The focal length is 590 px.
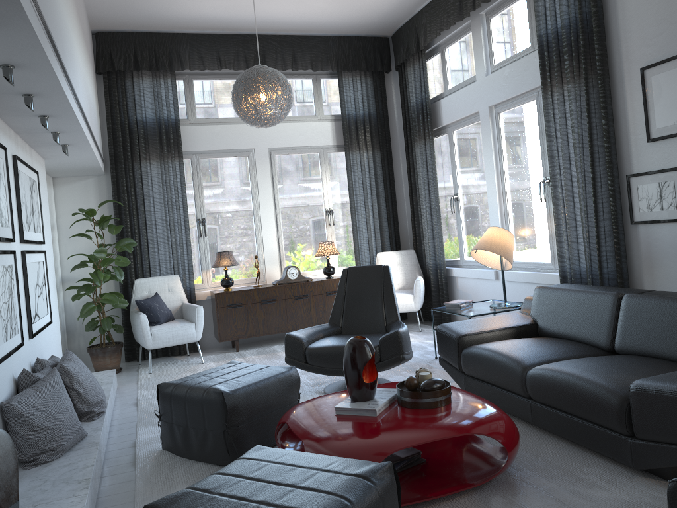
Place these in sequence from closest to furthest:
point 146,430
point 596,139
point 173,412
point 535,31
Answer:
point 173,412
point 146,430
point 596,139
point 535,31

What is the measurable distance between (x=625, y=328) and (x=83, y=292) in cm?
488

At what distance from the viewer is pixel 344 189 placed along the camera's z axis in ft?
22.1

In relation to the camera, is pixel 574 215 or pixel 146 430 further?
pixel 574 215

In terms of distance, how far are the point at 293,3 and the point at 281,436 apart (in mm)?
4202

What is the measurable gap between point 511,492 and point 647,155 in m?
2.41

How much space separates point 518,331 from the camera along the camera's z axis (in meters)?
3.65

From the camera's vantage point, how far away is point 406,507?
227cm

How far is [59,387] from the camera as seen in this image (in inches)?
117

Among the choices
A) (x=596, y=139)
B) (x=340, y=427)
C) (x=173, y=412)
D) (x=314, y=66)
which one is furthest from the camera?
(x=314, y=66)

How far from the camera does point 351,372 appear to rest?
2565mm

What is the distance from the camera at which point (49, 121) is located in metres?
3.40

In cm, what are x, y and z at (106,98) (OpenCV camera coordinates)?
(-230, -131, 582)

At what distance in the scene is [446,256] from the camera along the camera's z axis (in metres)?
6.36

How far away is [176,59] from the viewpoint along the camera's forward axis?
600cm

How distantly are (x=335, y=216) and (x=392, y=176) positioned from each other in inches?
32.2

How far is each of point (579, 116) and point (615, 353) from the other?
5.65 feet

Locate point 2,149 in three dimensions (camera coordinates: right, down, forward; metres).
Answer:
(-1.79, -0.43, 3.12)

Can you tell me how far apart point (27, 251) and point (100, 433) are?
3.97ft

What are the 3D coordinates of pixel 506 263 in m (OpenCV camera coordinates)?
(1.27, 0.25, 4.42)

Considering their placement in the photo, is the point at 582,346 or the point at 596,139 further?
the point at 596,139

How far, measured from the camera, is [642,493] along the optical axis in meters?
2.18

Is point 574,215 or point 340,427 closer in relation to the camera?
point 340,427
